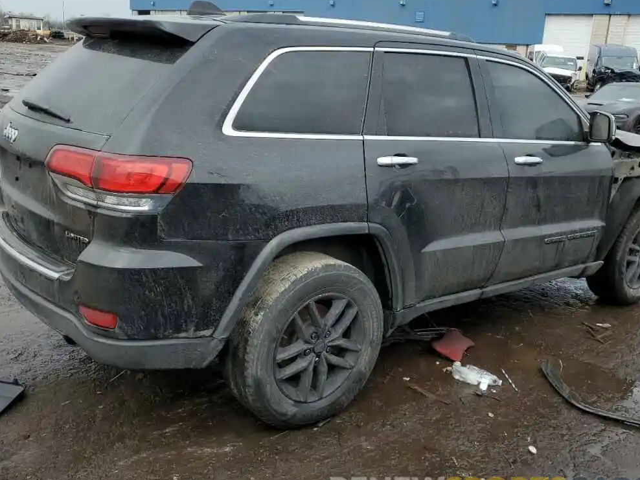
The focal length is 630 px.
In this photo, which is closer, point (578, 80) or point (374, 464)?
point (374, 464)

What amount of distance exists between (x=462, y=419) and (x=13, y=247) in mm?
2398

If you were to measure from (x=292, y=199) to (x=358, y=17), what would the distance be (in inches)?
2031

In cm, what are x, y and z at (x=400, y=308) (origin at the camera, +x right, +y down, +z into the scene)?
(43, 36, 338)

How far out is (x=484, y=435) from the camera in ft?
10.5

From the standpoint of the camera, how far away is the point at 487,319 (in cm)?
460

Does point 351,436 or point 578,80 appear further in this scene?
point 578,80

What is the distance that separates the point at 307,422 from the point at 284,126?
1.43 m

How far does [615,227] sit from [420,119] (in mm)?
2070

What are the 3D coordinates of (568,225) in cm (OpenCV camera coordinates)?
(166, -10, 416)

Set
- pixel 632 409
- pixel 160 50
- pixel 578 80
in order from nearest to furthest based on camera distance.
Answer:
1. pixel 160 50
2. pixel 632 409
3. pixel 578 80

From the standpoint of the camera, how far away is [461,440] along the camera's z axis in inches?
124

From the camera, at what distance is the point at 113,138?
2.58 metres

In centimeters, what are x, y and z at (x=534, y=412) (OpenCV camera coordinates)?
(115, 93, 341)

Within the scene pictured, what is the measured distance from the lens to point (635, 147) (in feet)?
14.7

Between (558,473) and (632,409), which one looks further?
(632,409)

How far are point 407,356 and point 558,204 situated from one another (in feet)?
4.56

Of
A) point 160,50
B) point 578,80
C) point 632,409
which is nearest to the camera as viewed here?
point 160,50

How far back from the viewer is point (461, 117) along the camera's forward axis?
3.55 m

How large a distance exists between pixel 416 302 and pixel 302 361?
0.79m

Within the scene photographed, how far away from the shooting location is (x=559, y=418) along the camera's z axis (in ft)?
11.1

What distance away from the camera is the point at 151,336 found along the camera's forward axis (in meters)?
2.66

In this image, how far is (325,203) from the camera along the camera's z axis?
291cm
